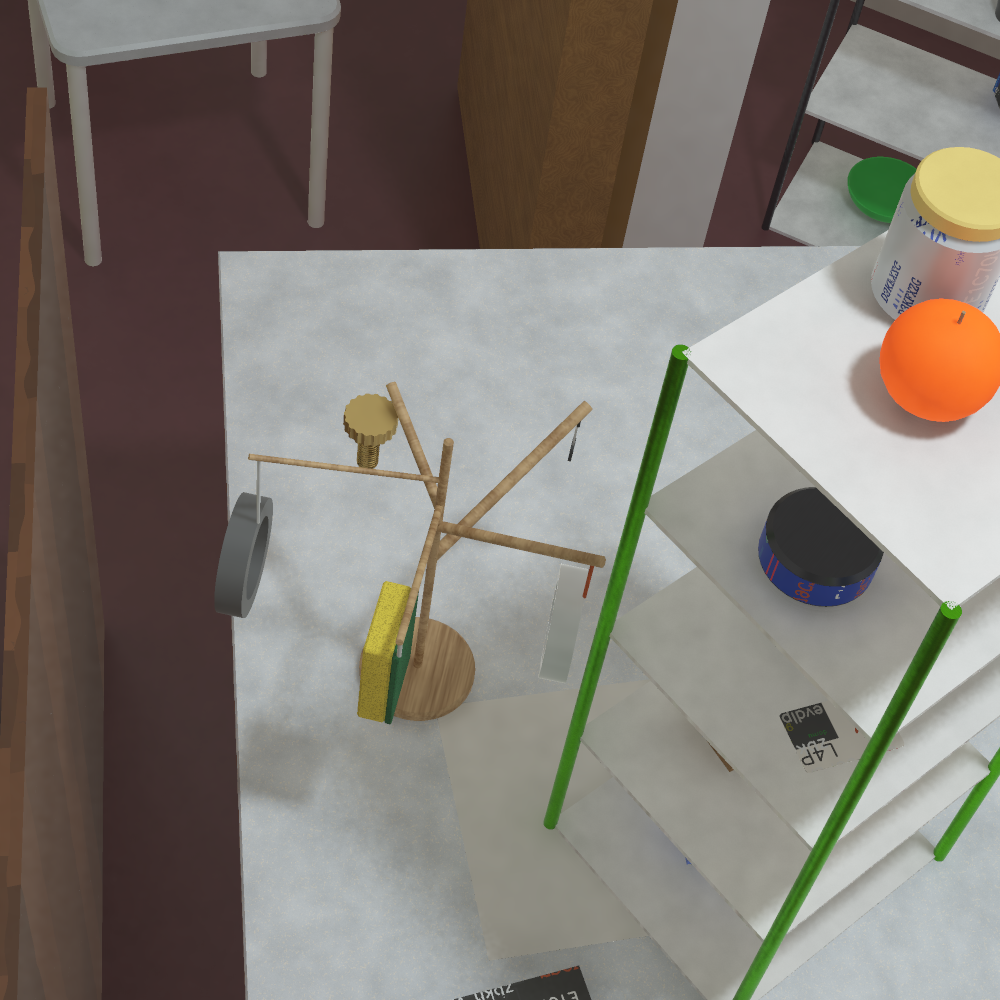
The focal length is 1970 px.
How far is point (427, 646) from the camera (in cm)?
192.6
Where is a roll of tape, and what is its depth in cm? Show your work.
Pixel: (563, 623)
Edge pixels: (552, 680), (574, 567)
Size in the image = √((574 − 552)² + (680 − 567)²) = 115 px
Real size ≈ 9.9 cm
Depth = focal length × real size / size in the image = 1970 × 9.9 / 115 = 169.6 cm
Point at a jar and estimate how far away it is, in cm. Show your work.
Pixel: (943, 234)
Edge pixels: (935, 151), (935, 298)
Size in the image = 298 − 151 = 147 px
Real size ≈ 9.5 cm
Depth = focal length × real size / size in the image = 1970 × 9.5 / 147 = 127.3 cm
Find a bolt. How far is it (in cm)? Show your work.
Pixel: (370, 426)
Edge pixels: (351, 437), (397, 419)
Size in the image = √((397 − 351)² + (437 − 419)²) = 49 px
Real size ≈ 4.3 cm
Depth = focal length × real size / size in the image = 1970 × 4.3 / 49 = 172.9 cm
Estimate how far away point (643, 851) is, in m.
1.830
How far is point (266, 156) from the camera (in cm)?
342.7
